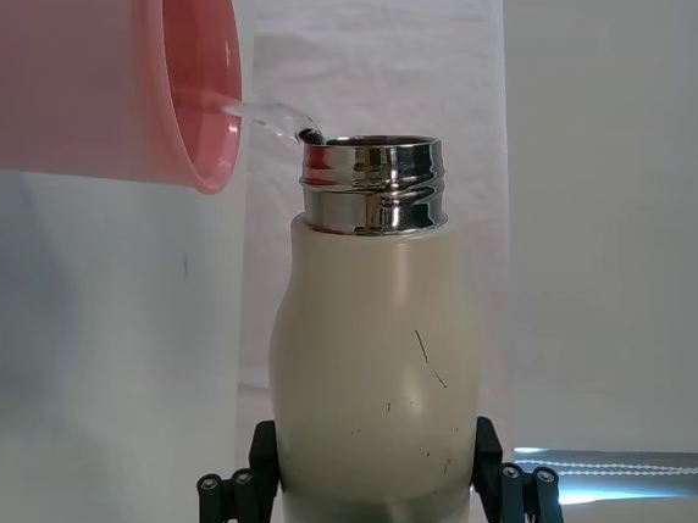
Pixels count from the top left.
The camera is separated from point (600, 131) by 794 mm.
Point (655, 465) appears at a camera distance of 749 mm.
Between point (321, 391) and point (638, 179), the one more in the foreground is point (321, 391).
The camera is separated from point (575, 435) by 763 mm.
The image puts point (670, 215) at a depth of 783 mm.
